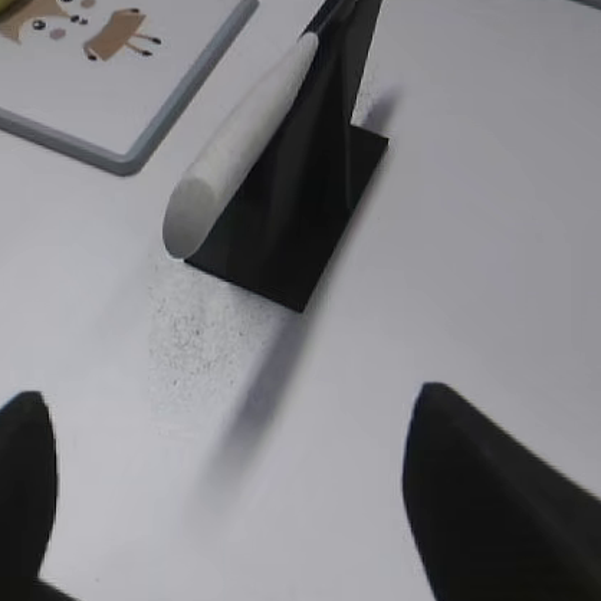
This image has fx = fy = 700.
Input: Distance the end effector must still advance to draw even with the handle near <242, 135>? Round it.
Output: 7 inches.
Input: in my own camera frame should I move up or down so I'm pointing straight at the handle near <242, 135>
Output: Up.
